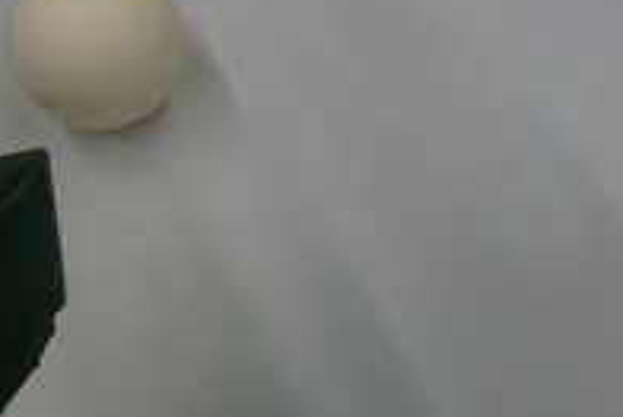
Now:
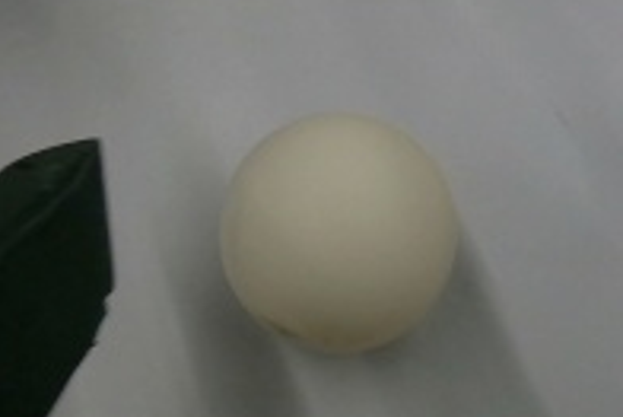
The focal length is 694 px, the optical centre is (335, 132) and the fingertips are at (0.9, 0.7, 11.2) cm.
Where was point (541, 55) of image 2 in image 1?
out of view
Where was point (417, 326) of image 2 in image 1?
[167, 103]
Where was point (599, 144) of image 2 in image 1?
[326, 4]
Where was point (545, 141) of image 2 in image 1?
[285, 2]
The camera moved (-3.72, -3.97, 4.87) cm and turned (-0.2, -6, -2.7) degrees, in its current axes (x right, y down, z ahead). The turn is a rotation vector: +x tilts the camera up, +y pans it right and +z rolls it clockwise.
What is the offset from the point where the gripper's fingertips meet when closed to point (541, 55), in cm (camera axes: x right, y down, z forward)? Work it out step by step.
Match in image 1: out of view, so can't triangulate
Depth ≈ 16.3 cm
Right of the camera = (x - centre x) * depth / focal length = (541 - 335) * 16.3 / 694 = 4.8 cm
Down from the camera = (y - centre y) * depth / focal length = (55 - 132) * 16.3 / 694 = -1.8 cm
From the fingertips = (right, down, depth) - fingertips = (4.8, -1.8, 16.3) - (0.9, 0.7, 11.2) = (3.9, -2.5, 5.1) cm
Between the fingers? no
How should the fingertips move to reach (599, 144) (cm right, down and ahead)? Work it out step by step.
Match in image 1: (326, 4)
Lens distortion: small
With the camera's turn undone = (326, 4) rotated by (0.2, 6, 2.7) degrees = (405, 2)
Disparity in x = 405 - 599 = -194 px
Pixels from centre = 405 - 335 = 70 px
Depth = (focal length * move right - pixels from centre * move ahead) / disparity = (694 * (-3.72) - 70 * 4.87) / (-194) = (-2581.68 - 340.9) / (-194) = -2922.58 / (-194) = 15.1 cm
Right of the camera = (x - centre x) * depth / focal length = (599 - 335) * 15.1 / 694 = 5.7 cm
Down from the camera = (y - centre y) * depth / focal length = (144 - 132) * 15.1 / 694 = 0.3 cm
From the fingertips = (right, down, depth) - fingertips = (5.7, 0.3, 15.1) - (0.9, 0.7, 11.2) = (4.8, -0.4, 3.9) cm
Between the fingers? no
